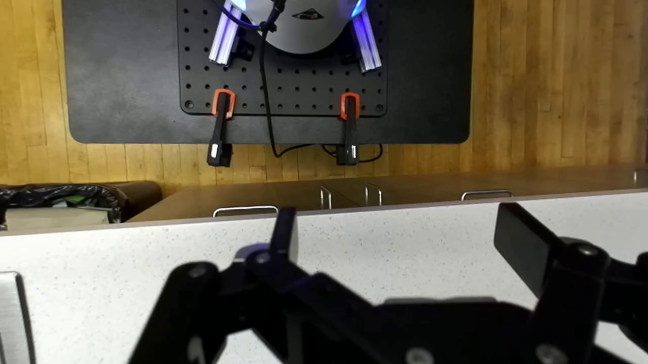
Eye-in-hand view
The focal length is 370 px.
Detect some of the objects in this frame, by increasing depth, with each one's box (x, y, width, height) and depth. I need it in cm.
black orange clamp: [207, 89, 28, 78], 50.6 cm
black orange clamp: [336, 93, 24, 73], 55.5 cm
black perforated metal plate: [177, 0, 211, 117], 55.6 cm
black trash bag: [0, 184, 127, 39], 77.9 cm
brown trash bin: [0, 181, 163, 43], 87.3 cm
wooden cabinet drawer: [129, 181, 230, 41], 90.8 cm

